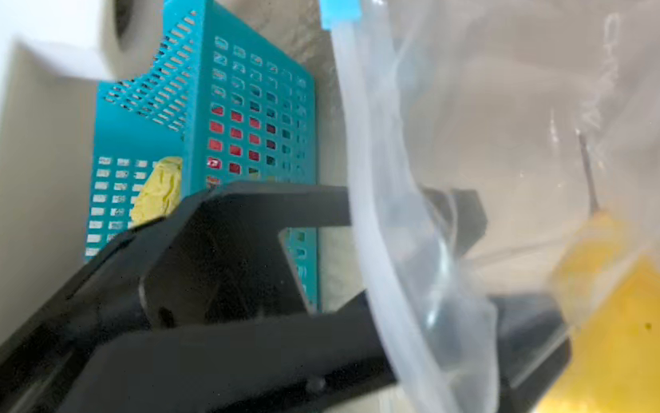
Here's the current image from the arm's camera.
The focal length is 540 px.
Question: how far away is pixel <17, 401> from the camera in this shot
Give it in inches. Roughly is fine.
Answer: 5 in or so.

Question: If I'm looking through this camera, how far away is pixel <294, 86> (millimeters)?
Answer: It's roughly 404 mm from the lens.

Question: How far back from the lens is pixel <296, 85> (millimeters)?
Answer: The depth is 405 mm.

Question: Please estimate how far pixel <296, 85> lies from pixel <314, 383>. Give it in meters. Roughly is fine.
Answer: Straight line: 0.33 m.

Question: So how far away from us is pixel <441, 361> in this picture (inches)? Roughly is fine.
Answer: Roughly 4 in.

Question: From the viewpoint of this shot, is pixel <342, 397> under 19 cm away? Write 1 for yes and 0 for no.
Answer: 1

